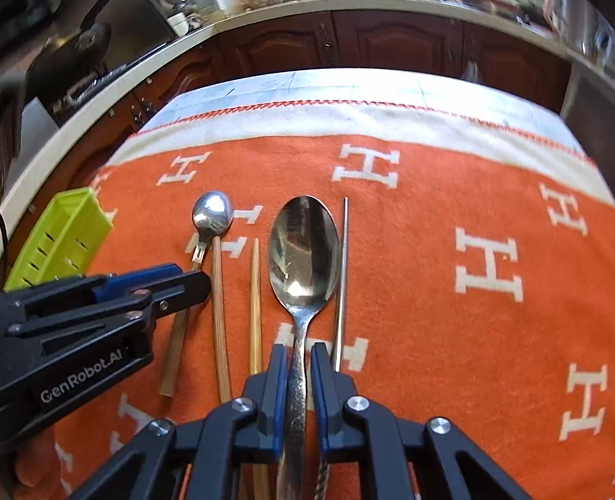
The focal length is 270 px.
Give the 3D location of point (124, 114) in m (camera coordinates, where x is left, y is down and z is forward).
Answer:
(0.358, -0.287, 0.400)

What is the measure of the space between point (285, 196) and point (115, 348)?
0.478ft

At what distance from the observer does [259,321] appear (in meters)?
0.133

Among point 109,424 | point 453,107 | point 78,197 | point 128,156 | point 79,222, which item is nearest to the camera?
point 109,424

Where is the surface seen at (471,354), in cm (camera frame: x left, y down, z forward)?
(-8.1, 4.8, 10.8)

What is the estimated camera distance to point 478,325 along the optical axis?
11.5cm

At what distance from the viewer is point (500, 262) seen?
0.430 feet

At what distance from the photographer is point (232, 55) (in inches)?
26.29

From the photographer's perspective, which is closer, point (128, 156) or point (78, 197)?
point (78, 197)

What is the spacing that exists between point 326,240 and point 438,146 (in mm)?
140

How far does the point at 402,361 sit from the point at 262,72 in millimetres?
885

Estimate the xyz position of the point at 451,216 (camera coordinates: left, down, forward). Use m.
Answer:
(-0.091, -0.023, 0.154)

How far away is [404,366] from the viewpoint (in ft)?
0.366

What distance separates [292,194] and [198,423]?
15.3 centimetres

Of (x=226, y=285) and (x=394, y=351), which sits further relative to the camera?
(x=226, y=285)

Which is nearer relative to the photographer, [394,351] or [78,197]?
[394,351]

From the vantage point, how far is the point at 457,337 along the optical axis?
0.374 feet

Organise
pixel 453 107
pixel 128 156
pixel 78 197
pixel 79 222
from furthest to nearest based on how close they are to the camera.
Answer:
pixel 128 156 → pixel 453 107 → pixel 78 197 → pixel 79 222

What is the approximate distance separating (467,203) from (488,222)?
0.020m

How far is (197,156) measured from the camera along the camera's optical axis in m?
0.244

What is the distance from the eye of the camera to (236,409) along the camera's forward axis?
0.219 feet

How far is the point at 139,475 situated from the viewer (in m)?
0.036

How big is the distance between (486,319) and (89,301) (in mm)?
214
